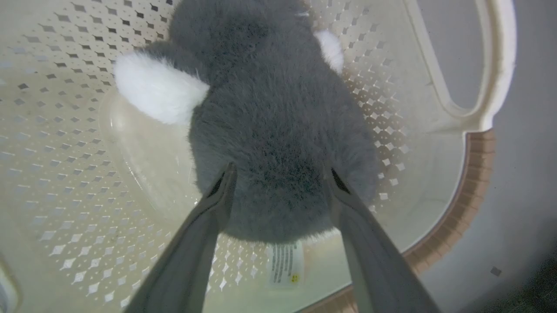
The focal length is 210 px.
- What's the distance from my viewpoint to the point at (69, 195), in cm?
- About 18.1 cm.
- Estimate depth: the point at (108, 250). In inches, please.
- 6.3 in.
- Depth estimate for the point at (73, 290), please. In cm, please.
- It's roughly 12.7 cm from the lens.
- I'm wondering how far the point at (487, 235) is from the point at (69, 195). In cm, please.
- Around 49.2 cm, point to point.
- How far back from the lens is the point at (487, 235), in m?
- Looks like 0.284 m.
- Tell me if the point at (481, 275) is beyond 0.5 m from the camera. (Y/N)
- N
